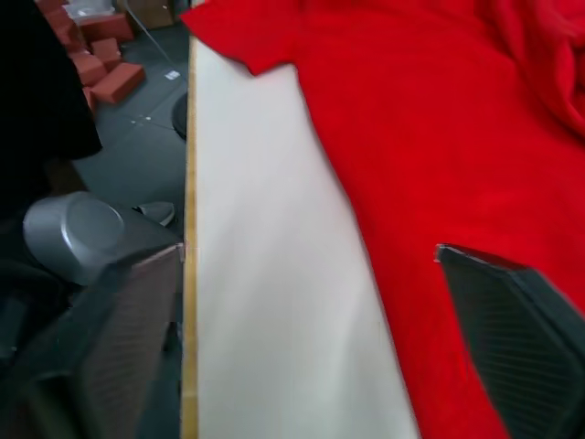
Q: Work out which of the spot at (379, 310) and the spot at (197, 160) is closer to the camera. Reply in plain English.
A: Of the spot at (197, 160) and the spot at (379, 310), the one nearer the lens is the spot at (379, 310).
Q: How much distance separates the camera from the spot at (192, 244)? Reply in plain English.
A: The picture puts the spot at (192, 244) at a depth of 177 mm.
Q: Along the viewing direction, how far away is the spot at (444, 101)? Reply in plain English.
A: The spot at (444, 101) lies at roughly 230 mm from the camera.
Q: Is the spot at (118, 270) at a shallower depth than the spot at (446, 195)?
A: yep
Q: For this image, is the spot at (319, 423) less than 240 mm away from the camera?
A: yep
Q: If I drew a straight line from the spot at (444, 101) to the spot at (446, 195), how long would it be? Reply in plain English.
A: In the real scene, the spot at (444, 101) and the spot at (446, 195) are separated by 80 mm, point to point.
